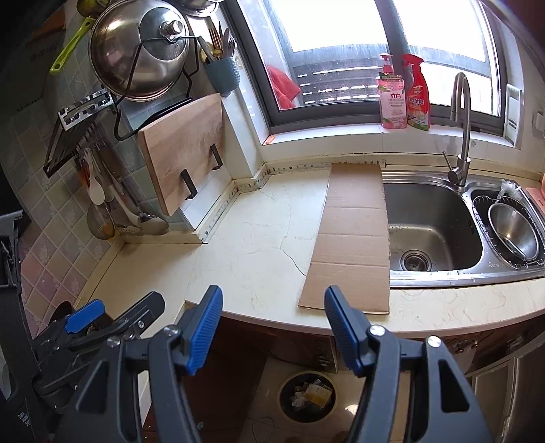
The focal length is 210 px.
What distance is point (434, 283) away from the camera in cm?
29.5

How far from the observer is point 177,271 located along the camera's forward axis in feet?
1.758

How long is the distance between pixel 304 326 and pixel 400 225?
0.535 m

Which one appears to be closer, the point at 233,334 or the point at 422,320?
the point at 422,320

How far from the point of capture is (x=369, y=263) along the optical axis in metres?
0.371

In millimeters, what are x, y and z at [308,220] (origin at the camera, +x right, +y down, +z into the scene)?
(88, -34, 525)

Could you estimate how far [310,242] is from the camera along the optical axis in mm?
469

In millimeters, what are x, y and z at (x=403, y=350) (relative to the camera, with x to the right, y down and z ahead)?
(57, 51, 67)

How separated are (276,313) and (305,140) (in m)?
0.557

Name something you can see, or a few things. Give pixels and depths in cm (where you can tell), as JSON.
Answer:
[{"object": "bowl", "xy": [513, 228]}, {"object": "steel sink", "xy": [429, 225], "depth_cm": 57.9}, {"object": "tap", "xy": [466, 132]}]

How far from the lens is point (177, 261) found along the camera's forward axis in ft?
1.846

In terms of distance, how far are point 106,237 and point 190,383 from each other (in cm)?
53.1

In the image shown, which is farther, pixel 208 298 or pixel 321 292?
pixel 321 292

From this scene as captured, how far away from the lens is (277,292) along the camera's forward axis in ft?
1.314

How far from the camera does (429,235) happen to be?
0.575m

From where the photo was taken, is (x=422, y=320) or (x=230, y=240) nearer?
(x=422, y=320)

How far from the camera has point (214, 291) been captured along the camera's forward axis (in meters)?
0.113

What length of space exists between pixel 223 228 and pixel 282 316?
1.116 feet
